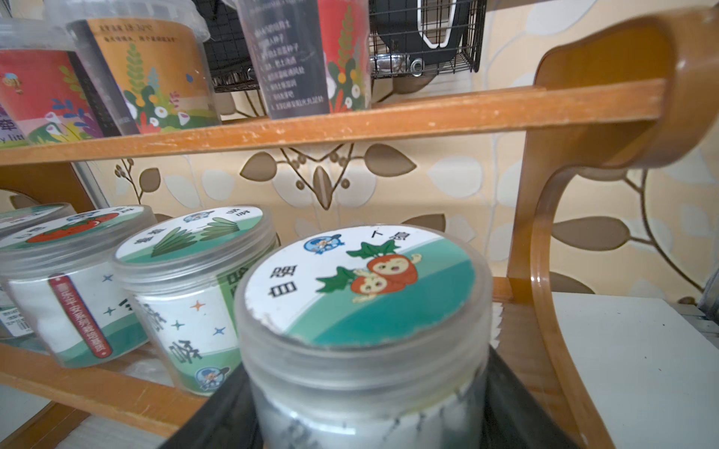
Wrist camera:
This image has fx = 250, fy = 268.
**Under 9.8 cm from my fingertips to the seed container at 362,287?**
Yes.

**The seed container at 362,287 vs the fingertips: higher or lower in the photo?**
Higher.

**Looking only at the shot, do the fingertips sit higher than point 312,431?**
Yes.

